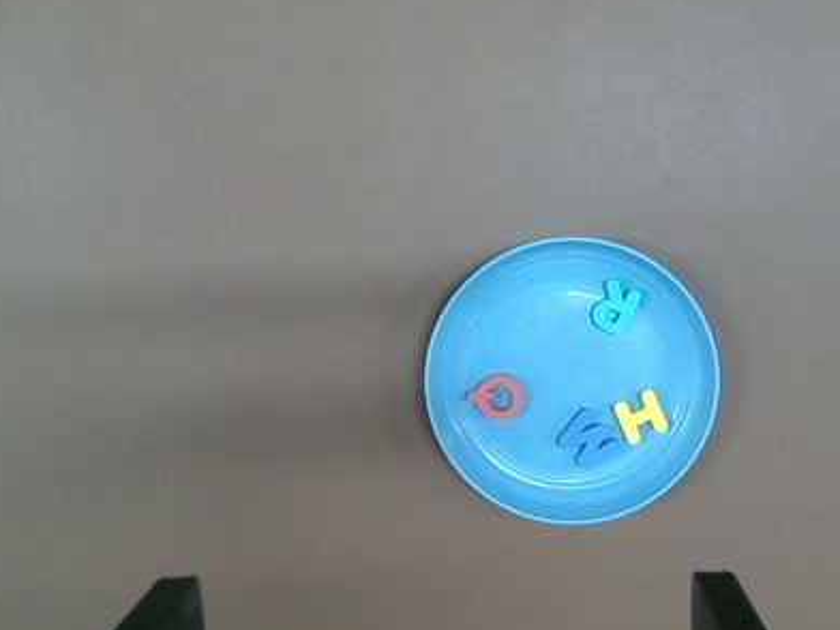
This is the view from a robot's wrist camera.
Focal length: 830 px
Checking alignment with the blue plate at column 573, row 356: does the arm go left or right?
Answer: Right.
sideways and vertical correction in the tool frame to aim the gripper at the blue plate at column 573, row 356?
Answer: Right by 0.063 m, then down by 0.038 m.
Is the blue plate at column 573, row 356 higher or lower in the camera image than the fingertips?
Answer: Higher.
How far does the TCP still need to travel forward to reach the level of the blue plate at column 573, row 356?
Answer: Approx. 0.408 m.
